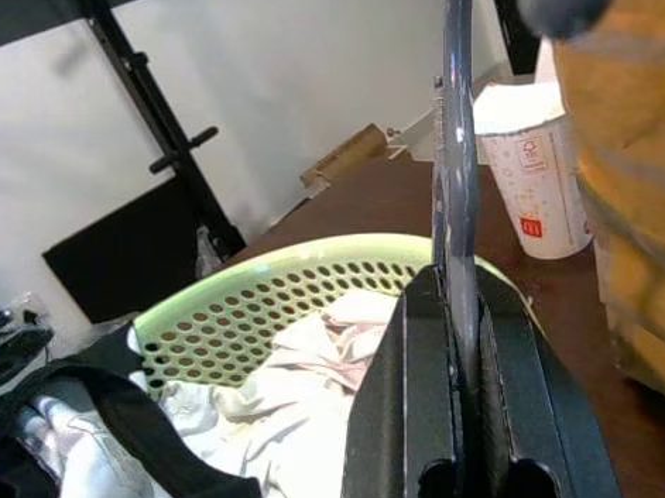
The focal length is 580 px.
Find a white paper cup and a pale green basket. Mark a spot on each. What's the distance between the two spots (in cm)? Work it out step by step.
White paper cup: at (521, 120), depth ≈ 41.5 cm
Pale green basket: at (206, 335), depth ≈ 40.3 cm
Gap across the image ≈ 27.0 cm
Depth gap = 41.5 - 40.3 = 1.2 cm
Distance = sqrt(gap across the image^2 + depth gap^2) = sqrt(27.0^2 + 1.2^2) = 27.0 cm
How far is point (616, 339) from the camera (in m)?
0.305
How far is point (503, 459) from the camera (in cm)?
6.6
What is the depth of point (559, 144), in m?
0.415
